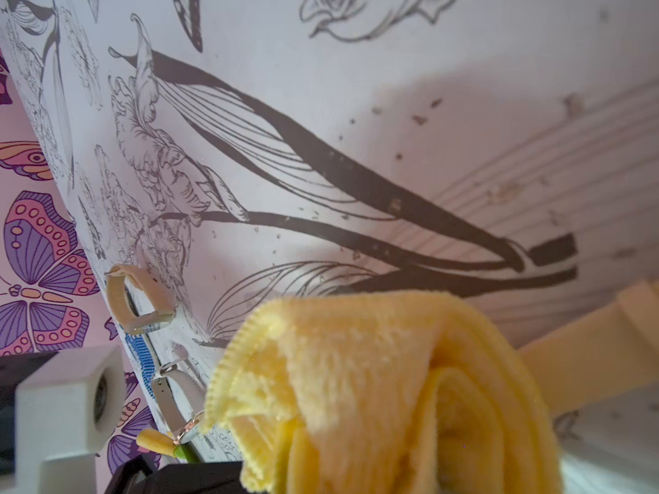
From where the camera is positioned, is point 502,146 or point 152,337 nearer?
point 502,146

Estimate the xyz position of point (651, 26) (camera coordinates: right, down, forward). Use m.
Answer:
(0.049, -0.031, 0.041)

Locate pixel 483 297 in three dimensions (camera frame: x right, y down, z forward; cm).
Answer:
(3.9, 1.2, 7.3)

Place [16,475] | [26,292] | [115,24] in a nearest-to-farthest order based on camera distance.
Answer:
[16,475], [115,24], [26,292]

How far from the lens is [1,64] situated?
1.720 feet

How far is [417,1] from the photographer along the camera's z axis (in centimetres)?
6.4

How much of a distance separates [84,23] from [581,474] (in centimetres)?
31.6

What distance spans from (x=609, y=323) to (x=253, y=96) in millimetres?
120

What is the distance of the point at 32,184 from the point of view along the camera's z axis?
55.5 cm

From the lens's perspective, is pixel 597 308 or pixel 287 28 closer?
pixel 597 308

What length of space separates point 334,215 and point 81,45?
24.1cm

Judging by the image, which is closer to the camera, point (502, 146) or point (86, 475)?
point (502, 146)

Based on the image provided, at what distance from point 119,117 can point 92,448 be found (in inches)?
7.36

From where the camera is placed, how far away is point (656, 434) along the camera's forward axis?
0.06m

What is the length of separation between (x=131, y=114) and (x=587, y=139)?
9.26 inches

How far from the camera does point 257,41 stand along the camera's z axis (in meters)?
0.10

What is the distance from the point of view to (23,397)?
11.3 centimetres

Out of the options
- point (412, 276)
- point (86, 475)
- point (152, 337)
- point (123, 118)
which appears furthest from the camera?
point (152, 337)

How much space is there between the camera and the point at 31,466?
0.11 meters

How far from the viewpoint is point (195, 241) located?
7.69 inches

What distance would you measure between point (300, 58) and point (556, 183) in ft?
0.25

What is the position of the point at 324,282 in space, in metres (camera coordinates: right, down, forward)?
(-0.002, 0.013, 0.118)

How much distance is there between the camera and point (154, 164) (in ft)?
0.67
